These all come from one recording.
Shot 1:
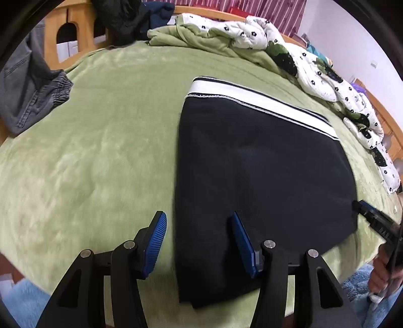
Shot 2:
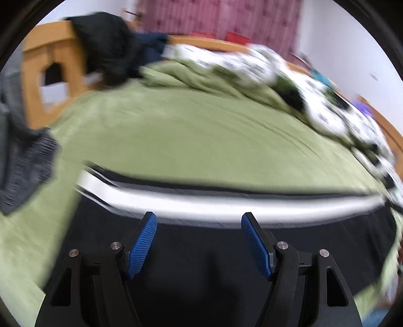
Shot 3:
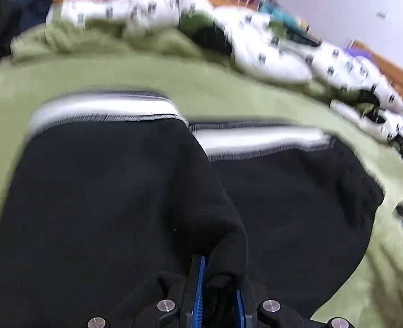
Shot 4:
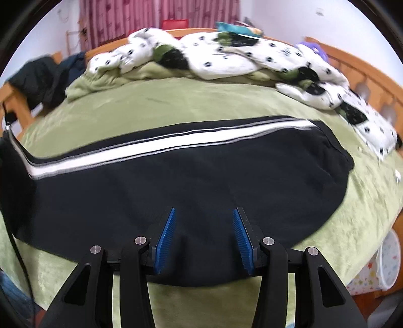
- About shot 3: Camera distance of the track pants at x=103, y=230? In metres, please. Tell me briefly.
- 0.15 m.
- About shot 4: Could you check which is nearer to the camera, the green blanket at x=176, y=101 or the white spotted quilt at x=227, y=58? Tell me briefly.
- Should be the green blanket.
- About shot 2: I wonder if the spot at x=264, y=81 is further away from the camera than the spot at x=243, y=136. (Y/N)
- Y
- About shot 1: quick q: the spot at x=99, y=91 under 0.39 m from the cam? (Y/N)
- Y
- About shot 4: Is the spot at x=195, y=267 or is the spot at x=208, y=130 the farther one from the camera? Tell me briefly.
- Looks like the spot at x=208, y=130.
